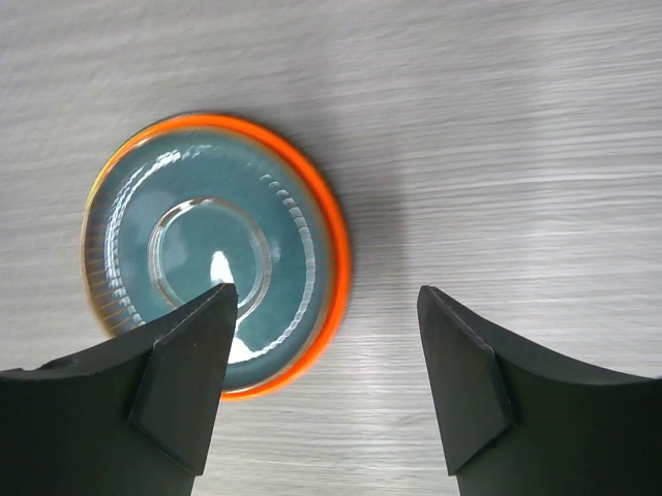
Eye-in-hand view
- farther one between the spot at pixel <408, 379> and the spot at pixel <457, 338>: the spot at pixel <408, 379>
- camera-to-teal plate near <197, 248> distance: 23 cm
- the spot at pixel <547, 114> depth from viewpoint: 20 cm
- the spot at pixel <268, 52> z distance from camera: 22 cm
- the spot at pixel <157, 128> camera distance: 21 cm
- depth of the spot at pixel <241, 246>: 23 cm
